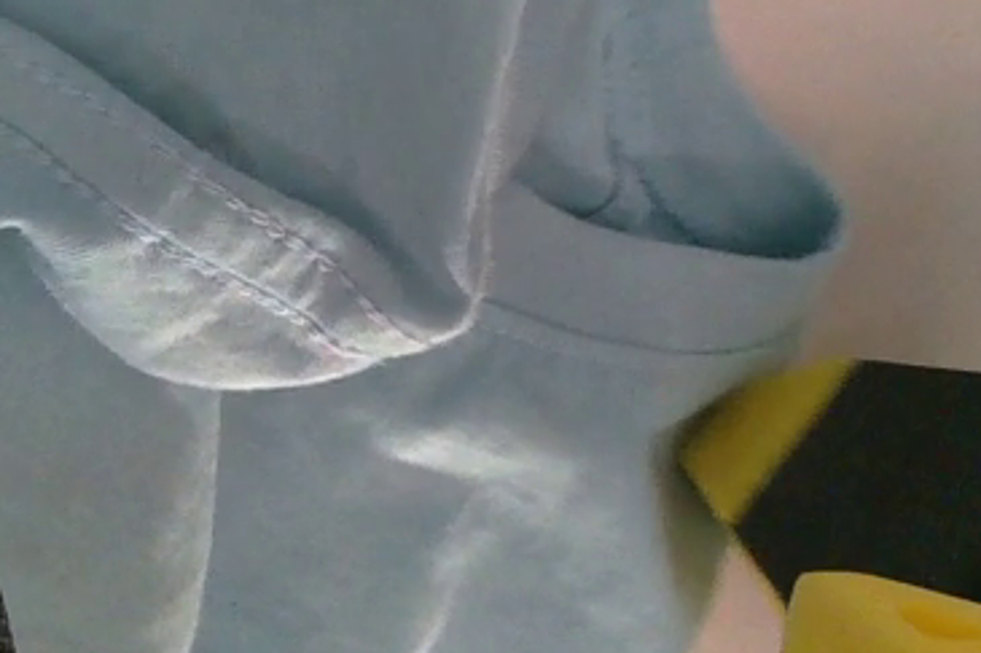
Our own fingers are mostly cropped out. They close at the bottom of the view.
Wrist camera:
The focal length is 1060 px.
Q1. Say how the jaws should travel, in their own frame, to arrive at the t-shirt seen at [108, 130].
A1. 2.8 cm left / 3.6 cm up / 2.9 cm forward

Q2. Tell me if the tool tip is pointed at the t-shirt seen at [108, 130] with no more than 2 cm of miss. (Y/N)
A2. N

